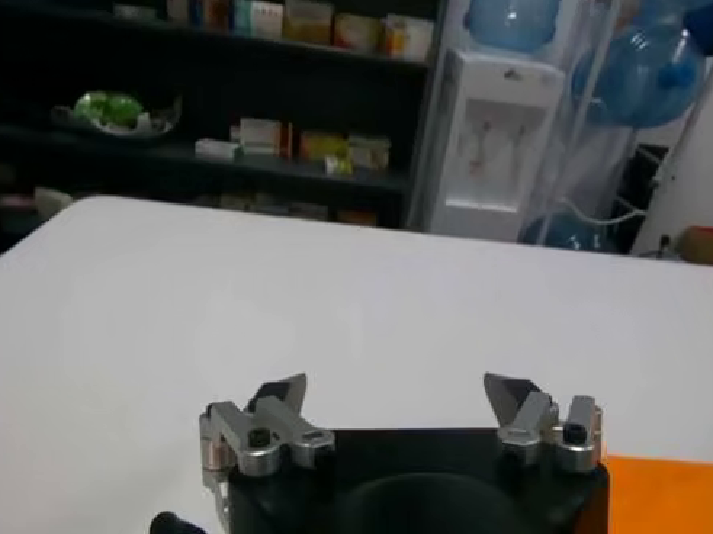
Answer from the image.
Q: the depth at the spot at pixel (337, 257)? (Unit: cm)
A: around 43.3 cm
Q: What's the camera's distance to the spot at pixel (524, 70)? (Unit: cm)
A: around 128.7 cm
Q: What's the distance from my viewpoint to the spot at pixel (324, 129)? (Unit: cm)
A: around 172.8 cm
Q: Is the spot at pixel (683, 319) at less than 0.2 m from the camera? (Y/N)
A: N
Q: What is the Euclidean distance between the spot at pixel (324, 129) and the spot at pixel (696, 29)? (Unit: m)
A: around 1.163 m
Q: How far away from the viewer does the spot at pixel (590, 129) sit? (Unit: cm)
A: around 171.7 cm
